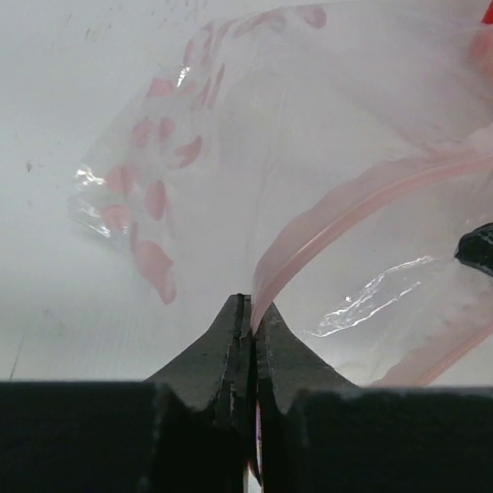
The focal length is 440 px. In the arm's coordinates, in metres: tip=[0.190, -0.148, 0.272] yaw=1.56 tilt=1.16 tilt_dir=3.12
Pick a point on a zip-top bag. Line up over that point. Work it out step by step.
Zip-top bag: at (310, 153)
Where the gripper would land: (245, 350)
Error right in the image ≈ 0.063 m
Error up in the image ≈ 0.191 m
Image right, in the arm's axes = (cos(yaw), sin(yaw)) = (cos(1.56), sin(1.56)) = (0.011, 1.000)
Image up, in the arm's axes = (-sin(yaw), cos(yaw)) = (-1.000, 0.011)
Move = error right · image right + error up · image up = 0.063 · (0.011, 1.000) + 0.191 · (-1.000, 0.011) = (-0.190, 0.065) m
Target = tip + move = (0.190, -0.148) + (-0.190, 0.065) = (0.000, -0.083) m
Length of the move = √((-0.190)² + 0.065²) = 0.201 m
Lined up before the move (within 0.02 m)? 0.201 ≥ 0.02, so no
